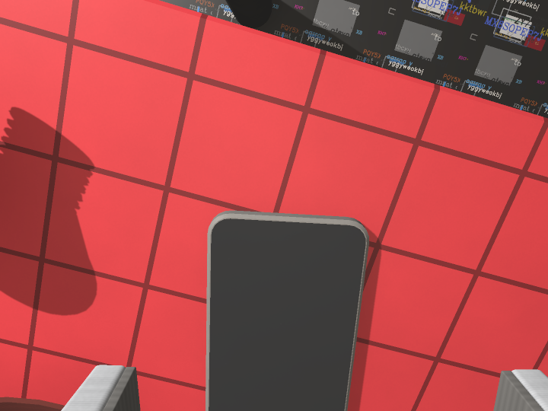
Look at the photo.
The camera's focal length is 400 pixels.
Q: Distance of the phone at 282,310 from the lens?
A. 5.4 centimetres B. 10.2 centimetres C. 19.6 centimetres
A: C
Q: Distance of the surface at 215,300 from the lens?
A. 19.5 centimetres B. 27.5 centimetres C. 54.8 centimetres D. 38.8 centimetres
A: A
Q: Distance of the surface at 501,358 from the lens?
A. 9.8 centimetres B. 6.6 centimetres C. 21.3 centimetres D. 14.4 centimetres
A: C
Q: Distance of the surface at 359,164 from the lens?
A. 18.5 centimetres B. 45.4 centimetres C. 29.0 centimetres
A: A
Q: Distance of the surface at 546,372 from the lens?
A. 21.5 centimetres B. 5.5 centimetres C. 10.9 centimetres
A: A
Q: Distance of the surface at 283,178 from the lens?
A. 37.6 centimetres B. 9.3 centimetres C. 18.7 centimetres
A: C
